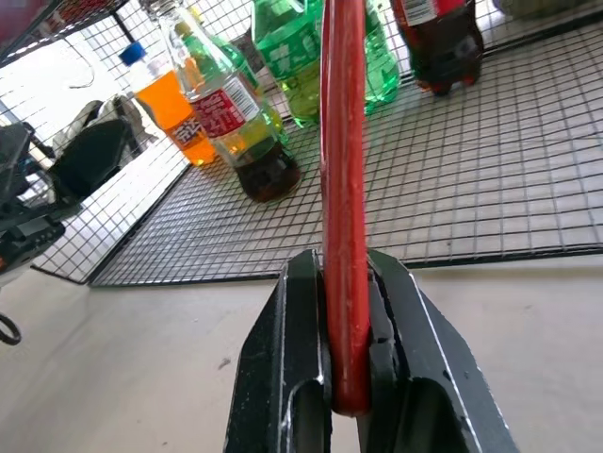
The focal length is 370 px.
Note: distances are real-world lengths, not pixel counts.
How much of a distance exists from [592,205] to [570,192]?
0.53 inches

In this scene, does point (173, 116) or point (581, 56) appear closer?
point (581, 56)

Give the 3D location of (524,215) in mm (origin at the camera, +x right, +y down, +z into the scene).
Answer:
(121, -5, 196)

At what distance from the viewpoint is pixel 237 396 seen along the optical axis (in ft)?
0.186

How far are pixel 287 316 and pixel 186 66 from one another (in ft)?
0.863

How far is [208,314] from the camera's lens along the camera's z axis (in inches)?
10.37

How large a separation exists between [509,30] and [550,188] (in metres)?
0.228

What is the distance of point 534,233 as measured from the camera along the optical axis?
0.184 meters

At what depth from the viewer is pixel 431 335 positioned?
6.4 centimetres

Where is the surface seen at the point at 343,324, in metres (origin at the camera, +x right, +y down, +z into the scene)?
(0.008, 0.016, 0.062)

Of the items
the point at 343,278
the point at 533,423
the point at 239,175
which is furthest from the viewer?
the point at 239,175

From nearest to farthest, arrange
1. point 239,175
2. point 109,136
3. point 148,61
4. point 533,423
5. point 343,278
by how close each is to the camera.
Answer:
point 343,278 → point 533,423 → point 109,136 → point 239,175 → point 148,61

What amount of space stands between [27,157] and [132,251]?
0.238m

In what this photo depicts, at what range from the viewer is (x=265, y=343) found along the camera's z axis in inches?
2.52

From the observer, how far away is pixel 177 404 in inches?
8.57

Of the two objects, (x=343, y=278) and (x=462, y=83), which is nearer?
(x=343, y=278)

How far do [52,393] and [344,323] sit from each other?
12.61 inches

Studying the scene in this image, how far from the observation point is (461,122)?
0.288m

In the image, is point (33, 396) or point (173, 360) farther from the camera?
point (33, 396)

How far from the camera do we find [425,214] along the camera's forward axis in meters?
0.232

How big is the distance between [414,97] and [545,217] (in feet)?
0.654

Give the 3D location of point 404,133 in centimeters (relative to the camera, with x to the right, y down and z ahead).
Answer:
(9.2, -7.8, 31.5)

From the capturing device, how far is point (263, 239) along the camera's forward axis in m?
0.300
